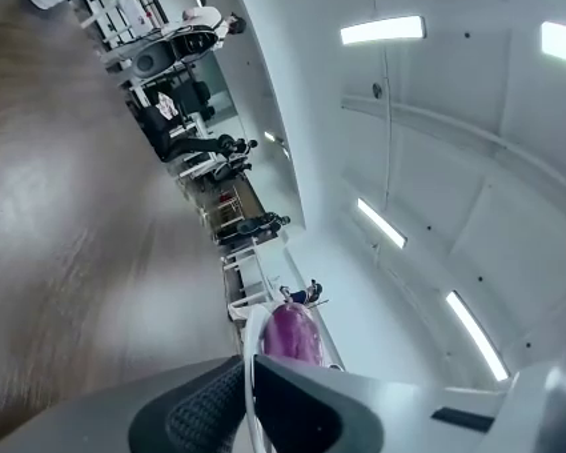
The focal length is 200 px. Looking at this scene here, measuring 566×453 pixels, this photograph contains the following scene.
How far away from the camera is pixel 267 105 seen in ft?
19.003

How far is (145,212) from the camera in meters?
0.349

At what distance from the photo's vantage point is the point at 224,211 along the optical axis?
18.843 feet

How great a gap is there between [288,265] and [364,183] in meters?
2.405

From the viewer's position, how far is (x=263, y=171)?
677.5cm

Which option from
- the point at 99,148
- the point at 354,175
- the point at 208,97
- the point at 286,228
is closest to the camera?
the point at 99,148

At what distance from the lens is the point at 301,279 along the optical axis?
13.832 ft

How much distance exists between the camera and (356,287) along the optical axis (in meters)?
3.875

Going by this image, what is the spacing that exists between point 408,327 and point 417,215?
1.936 m

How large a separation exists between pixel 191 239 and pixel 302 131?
379.7cm

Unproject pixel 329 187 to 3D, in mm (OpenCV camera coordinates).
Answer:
(1070, -905, 4703)

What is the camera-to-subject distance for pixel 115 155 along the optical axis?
0.304m

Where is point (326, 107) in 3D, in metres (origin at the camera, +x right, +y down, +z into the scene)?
(0.877, -2.260, 3.686)

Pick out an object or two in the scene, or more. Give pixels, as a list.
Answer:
- eggplant (289, 336)

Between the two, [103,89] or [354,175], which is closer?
[103,89]

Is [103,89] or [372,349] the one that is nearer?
[103,89]

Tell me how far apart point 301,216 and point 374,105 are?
312.2 cm

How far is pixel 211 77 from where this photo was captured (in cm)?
505.0
